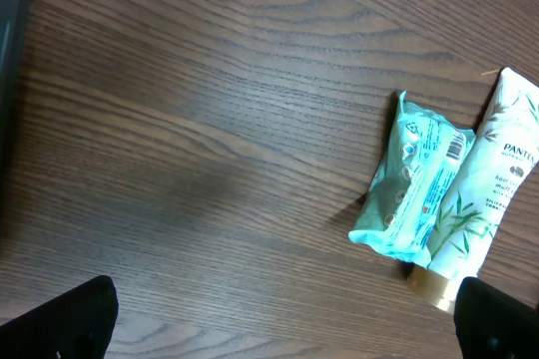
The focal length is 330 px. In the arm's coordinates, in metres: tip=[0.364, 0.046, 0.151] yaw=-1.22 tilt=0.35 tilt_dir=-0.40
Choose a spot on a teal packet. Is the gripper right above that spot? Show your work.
Teal packet: pixel (429, 145)
Going straight down, the gripper lands at: (229, 182)
Error right in the picture ≈ 0.148 m
Error up in the picture ≈ 0.030 m
Picture right, in the arm's axes = (cos(yaw), sin(yaw)) = (cos(-1.22), sin(-1.22)) = (0.344, -0.939)
Picture up, in the arm's axes = (-sin(yaw), cos(yaw)) = (0.939, 0.344)
Move = error right · picture right + error up · picture up = 0.148 · (0.344, -0.939) + 0.030 · (0.939, 0.344) = (0.079, -0.129) m
Goal = tip + move = (0.364, 0.046) + (0.079, -0.129) = (0.443, -0.083) m
Length of the move = √(0.079² + (-0.129)²) = 0.151 m
Lined up (within 0.02 m)? 0.151 ≥ 0.02, so no
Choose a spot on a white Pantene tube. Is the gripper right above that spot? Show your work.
White Pantene tube: pixel (526, 118)
Going straight down, the gripper lands at: (229, 182)
Error right in the picture ≈ 0.251 m
Error up in the picture ≈ 0.051 m
Picture right, in the arm's axes = (cos(yaw), sin(yaw)) = (cos(-1.22), sin(-1.22)) = (0.344, -0.939)
Picture up, in the arm's axes = (-sin(yaw), cos(yaw)) = (0.939, 0.344)
Move = error right · picture right + error up · picture up = 0.251 · (0.344, -0.939) + 0.051 · (0.939, 0.344) = (0.134, -0.218) m
Goal = tip + move = (0.364, 0.046) + (0.134, -0.218) = (0.498, -0.172) m
Length of the move = √(0.134² + (-0.218)²) = 0.256 m
Lined up (within 0.02 m)? 0.256 ≥ 0.02, so no
